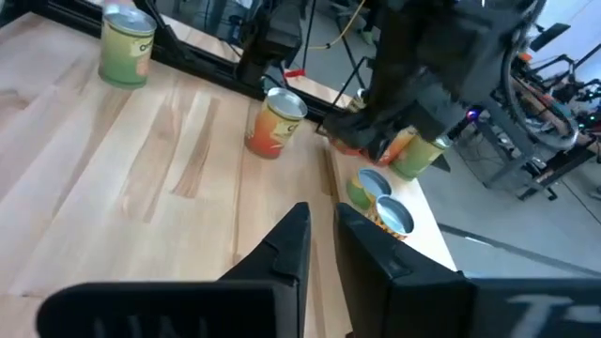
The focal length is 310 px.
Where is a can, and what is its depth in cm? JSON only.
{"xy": [283, 113], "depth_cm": 45.0}
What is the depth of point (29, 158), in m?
0.333
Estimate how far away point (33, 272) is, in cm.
26.8
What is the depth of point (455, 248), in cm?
204.3
